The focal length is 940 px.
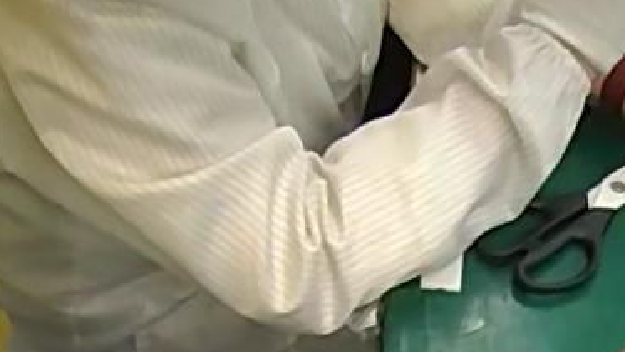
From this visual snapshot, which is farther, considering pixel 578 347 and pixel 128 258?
pixel 128 258

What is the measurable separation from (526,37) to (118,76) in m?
0.27

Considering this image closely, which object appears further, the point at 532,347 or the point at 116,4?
the point at 532,347

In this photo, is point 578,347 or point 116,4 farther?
point 578,347

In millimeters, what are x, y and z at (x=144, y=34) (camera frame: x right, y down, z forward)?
(-87, -74, 502)

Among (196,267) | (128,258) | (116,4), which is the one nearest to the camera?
(116,4)

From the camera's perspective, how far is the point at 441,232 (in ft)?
1.90

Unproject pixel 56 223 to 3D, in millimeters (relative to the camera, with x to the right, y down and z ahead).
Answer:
(-203, 38, 766)

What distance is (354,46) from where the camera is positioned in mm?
757

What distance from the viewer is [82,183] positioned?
544 mm

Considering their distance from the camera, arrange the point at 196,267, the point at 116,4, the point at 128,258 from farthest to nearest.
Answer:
1. the point at 128,258
2. the point at 196,267
3. the point at 116,4

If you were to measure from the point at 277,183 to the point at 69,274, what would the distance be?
1.022 ft

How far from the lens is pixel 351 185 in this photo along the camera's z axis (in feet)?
1.91

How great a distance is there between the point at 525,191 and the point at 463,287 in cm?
7.4

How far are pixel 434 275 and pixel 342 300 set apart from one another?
73mm

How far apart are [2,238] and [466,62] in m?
0.41

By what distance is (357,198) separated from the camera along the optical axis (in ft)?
1.88

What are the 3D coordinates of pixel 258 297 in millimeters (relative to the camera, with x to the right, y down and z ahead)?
(-31, 72, 560)

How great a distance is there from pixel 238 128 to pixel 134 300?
30.5 cm

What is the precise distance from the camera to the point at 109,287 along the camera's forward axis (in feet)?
2.60

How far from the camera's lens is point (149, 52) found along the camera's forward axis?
1.661 feet

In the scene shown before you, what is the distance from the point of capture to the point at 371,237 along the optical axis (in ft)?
1.85

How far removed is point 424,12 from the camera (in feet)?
2.52
